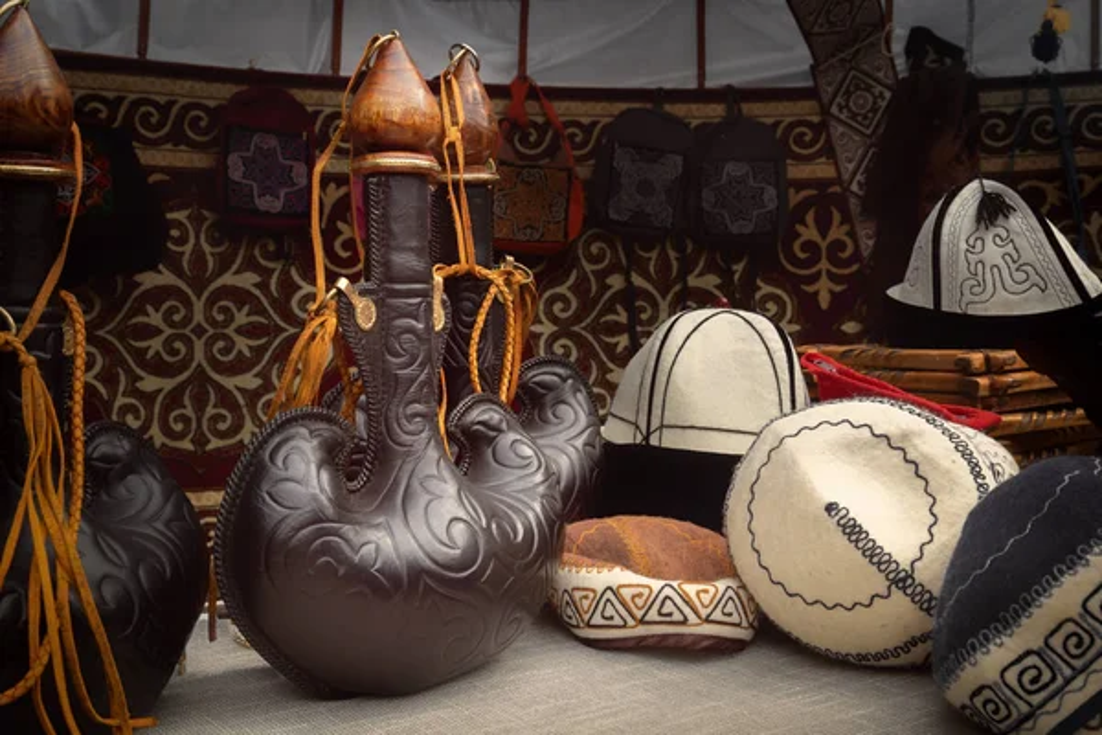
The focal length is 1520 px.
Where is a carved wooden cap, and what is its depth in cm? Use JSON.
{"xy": [393, 107], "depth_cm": 108.7}
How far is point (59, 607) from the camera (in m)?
0.955
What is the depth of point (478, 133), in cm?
126.2
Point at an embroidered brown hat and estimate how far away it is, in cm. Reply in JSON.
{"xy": [651, 587], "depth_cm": 120.9}
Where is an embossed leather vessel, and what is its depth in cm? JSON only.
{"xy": [386, 480], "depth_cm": 108.7}
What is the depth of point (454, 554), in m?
1.071
